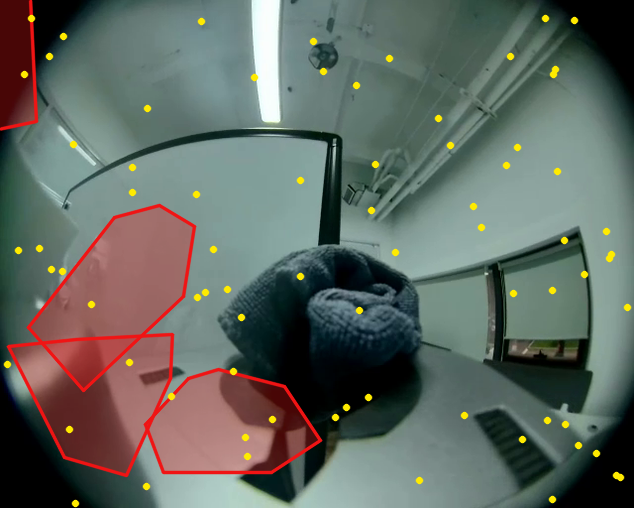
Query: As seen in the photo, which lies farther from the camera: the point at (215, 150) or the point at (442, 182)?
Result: Probably the point at (442, 182).
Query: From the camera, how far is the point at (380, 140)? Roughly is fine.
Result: About 1.8m.
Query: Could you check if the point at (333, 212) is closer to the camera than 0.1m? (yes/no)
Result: no
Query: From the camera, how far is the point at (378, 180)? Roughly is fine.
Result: 1.9m, roughly.
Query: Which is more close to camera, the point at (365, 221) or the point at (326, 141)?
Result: Closer: the point at (326, 141)
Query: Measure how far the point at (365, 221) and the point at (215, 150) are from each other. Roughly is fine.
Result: The distance is about 2.5m.
